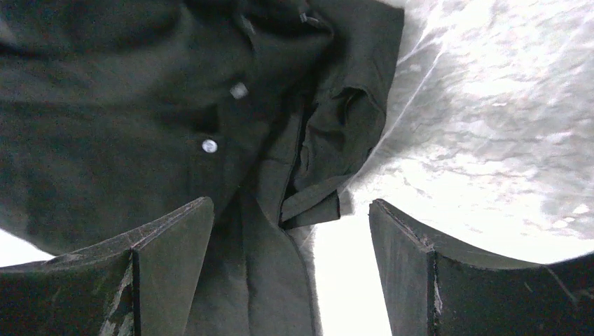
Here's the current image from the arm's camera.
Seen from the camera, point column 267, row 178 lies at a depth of 32 cm.
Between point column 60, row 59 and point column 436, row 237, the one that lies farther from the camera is point column 60, row 59.
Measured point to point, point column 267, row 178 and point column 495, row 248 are 21 cm apart.
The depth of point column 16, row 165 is 22 cm.
